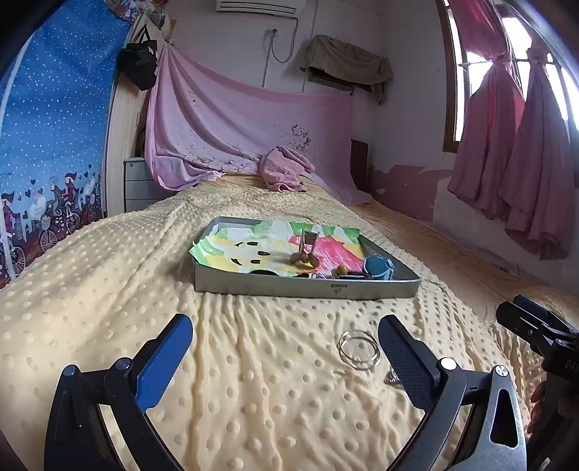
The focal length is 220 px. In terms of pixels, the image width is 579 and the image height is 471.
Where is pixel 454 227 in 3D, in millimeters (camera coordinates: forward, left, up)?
(1017, -932, 67)

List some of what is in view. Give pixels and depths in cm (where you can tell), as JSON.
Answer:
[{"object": "crumpled pink towel", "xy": [285, 171], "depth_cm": 130.4}, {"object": "wooden bracelet", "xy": [305, 250]}, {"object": "blue wardrobe cover", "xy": [46, 144]}, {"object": "grey tray", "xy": [289, 287], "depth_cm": 26.3}]

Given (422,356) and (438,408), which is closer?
(438,408)

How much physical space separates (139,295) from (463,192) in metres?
1.299

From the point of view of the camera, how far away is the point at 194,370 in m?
0.142

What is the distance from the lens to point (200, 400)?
0.396ft

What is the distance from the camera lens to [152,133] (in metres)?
1.171

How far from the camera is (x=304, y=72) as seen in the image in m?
1.573

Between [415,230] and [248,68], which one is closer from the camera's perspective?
[415,230]

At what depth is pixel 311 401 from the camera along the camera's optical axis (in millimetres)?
143

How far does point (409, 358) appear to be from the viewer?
6.8 centimetres

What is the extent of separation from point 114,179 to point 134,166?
0.167 meters

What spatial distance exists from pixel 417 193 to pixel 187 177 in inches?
58.76

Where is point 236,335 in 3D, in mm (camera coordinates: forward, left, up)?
(191, 50, -94)

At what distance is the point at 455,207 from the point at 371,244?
936mm

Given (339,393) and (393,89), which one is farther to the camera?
(393,89)

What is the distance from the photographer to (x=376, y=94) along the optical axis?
1.640 m

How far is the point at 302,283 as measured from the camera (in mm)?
265
